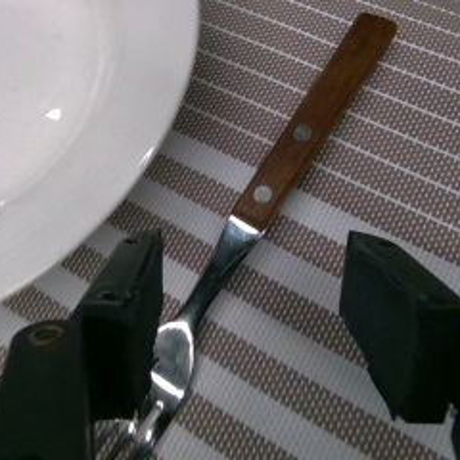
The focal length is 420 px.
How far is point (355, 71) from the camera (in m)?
0.15
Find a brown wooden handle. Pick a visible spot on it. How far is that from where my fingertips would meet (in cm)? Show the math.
Where the fingertips would meet: pixel (245, 254), depth ≈ 11.2 cm
Brown wooden handle: pixel (368, 37), depth ≈ 15.9 cm
Forward = object depth − fingertip depth = 15.9 − 11.2 = 4.7 cm
Right of the fingertips ≈ 5.1 cm
Down from the fingertips ≈ -8.0 cm
Total distance = √(forward² + right² + down²) = √(4.7² + 5.1² + (-8.0)²) = 10.6 cm
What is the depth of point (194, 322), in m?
0.14
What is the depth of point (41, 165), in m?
0.16
